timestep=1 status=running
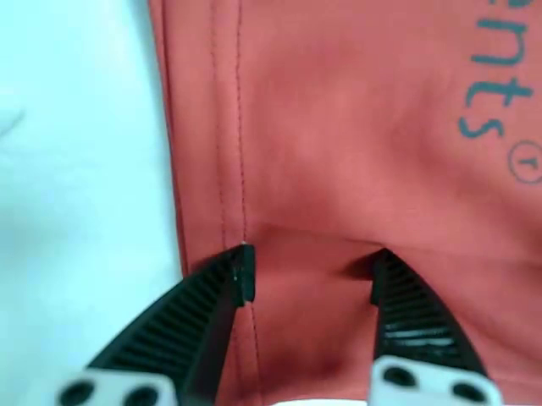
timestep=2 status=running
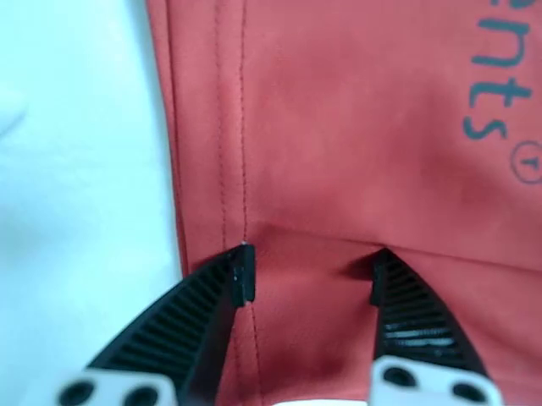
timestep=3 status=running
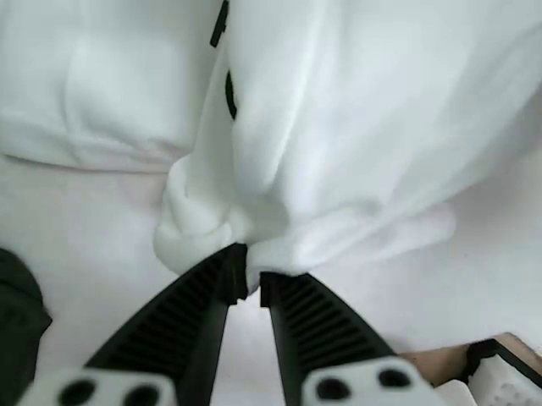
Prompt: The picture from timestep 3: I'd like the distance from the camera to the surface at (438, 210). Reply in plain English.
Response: Depth: 6.9 inches.

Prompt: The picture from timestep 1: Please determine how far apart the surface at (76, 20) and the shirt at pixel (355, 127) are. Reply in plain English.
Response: It's about 3.1 inches.

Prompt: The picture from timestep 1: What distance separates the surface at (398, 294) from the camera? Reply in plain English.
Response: Depth: 3.9 inches.

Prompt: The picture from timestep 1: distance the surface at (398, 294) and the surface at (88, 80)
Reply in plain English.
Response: Around 4.0 inches, point to point.

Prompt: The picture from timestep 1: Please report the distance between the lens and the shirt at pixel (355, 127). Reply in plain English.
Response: The depth is 4.3 inches.

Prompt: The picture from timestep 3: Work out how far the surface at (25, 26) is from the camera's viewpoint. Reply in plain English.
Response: That's 5.6 inches.

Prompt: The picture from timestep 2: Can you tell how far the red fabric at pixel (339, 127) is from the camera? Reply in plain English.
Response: Looks like 4.1 inches.

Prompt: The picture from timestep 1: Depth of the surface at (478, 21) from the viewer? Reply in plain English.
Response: Close to 3.9 inches.

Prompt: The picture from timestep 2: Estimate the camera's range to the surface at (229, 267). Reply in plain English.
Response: Depth: 4.3 inches.

